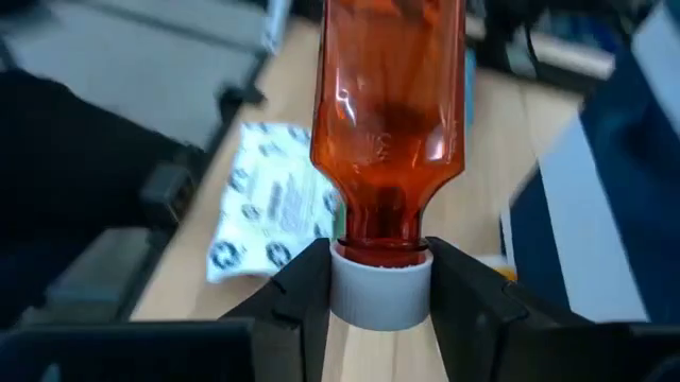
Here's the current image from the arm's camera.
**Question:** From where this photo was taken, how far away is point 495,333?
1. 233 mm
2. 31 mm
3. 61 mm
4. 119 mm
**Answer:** 3

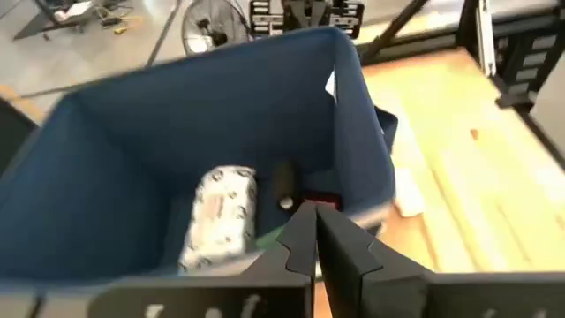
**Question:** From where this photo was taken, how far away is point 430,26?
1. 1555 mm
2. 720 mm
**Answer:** 2

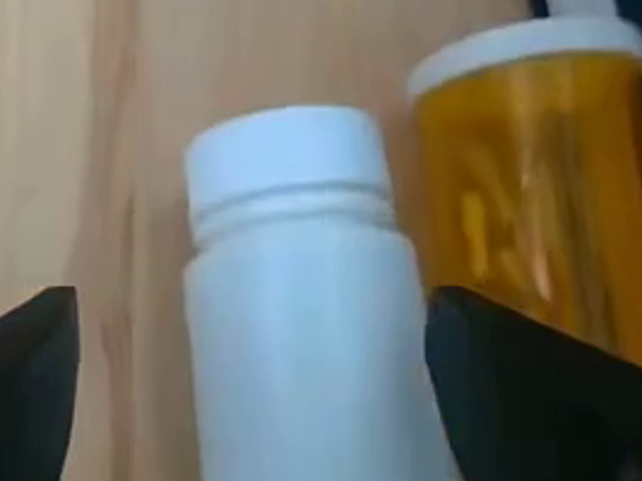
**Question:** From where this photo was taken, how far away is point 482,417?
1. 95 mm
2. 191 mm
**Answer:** 1

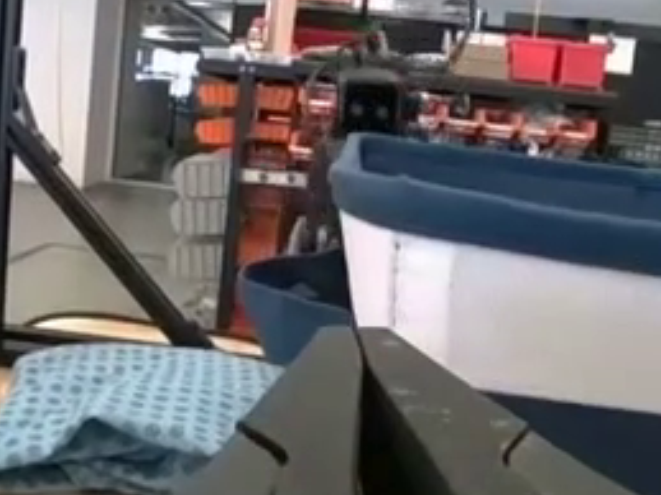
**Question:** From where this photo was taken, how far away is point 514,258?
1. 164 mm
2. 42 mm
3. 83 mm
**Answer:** 1

